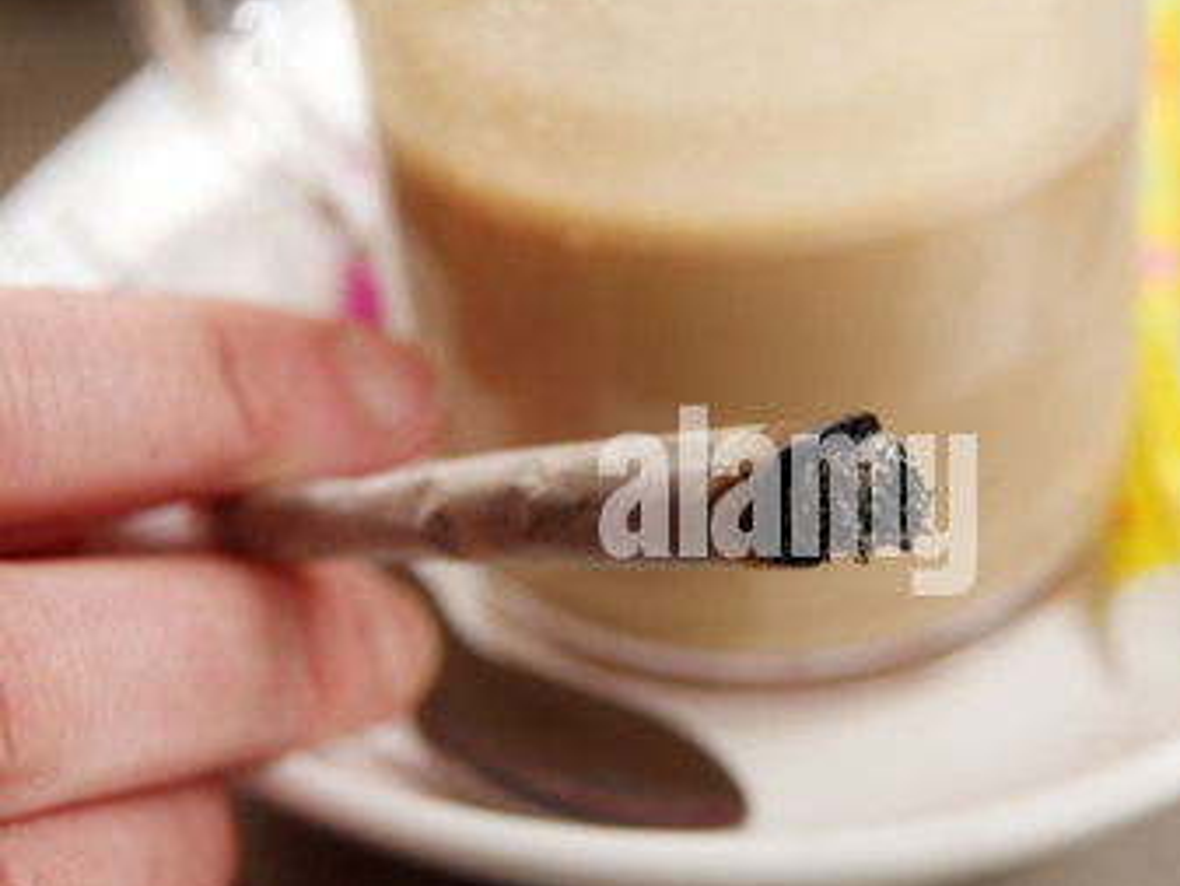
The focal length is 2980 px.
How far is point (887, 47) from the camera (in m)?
0.298
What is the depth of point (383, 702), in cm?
34.1
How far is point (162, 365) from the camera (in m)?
0.317
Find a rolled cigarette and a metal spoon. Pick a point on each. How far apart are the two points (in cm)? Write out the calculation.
Rolled cigarette: pixel (611, 506), depth ≈ 25.3 cm
Metal spoon: pixel (572, 747), depth ≈ 34.1 cm
Gap in the image plane ≈ 2.8 cm
Depth gap = 34.1 - 25.3 = 8.8 cm
Straight-line distance = √(gap in the image plane² + depth gap²) = √(2.8² + 8.8²) = 9.2 cm
